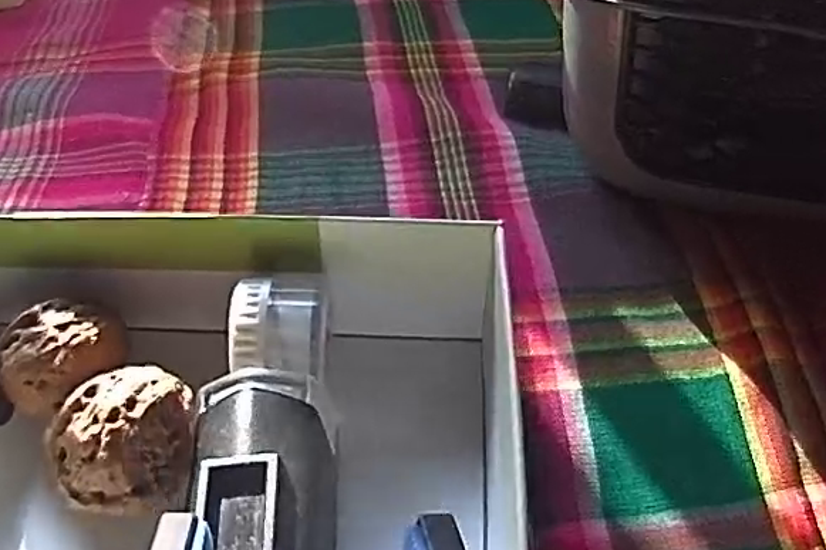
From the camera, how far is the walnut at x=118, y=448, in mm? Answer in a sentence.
The camera sees the walnut at x=118, y=448 at a depth of 158 millimetres.
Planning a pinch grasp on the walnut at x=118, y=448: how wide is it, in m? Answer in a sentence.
The walnut at x=118, y=448 is roughly 0.028 metres across.
